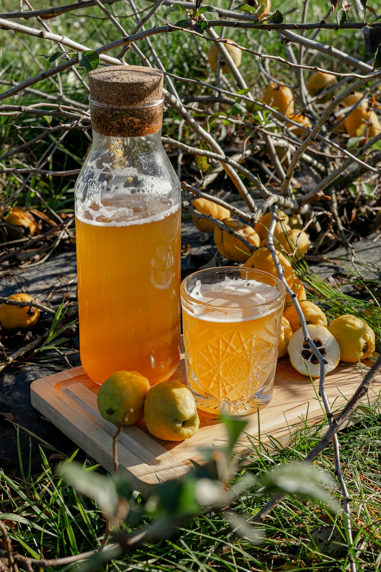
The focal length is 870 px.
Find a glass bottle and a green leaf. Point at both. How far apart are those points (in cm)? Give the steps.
Glass bottle: at (127, 230), depth ≈ 77.3 cm
Green leaf: at (92, 486), depth ≈ 48.5 cm
Gap across the image ≈ 16.1 cm
Depth gap = 77.3 - 48.5 = 28.8 cm
Straight-line distance = √(gap across the image² + depth gap²) = √(16.1² + 28.8²) = 33.0 cm
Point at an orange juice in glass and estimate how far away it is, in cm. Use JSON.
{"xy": [232, 337], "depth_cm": 78.0}
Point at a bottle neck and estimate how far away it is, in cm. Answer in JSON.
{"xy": [127, 119], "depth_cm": 73.2}
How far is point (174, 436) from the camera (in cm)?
75.8
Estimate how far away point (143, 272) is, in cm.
79.0
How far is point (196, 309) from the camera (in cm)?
78.8
